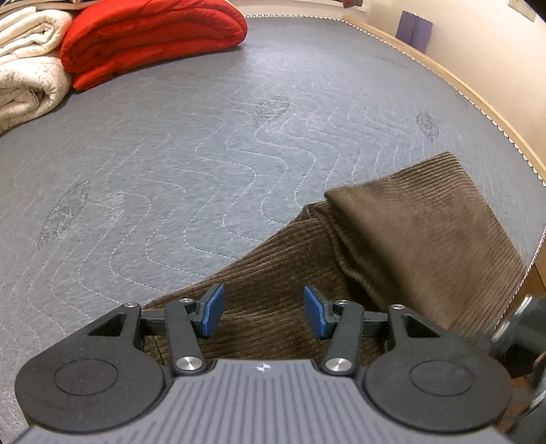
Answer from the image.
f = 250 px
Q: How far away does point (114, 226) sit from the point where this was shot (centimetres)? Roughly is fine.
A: approximately 33cm
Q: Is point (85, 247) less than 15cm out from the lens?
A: no
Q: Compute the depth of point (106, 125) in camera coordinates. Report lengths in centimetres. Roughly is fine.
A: approximately 47cm
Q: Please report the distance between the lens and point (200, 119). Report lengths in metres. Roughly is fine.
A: approximately 0.48m
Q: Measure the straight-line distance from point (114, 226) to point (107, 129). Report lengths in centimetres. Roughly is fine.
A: approximately 28cm
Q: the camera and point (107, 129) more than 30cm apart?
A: yes
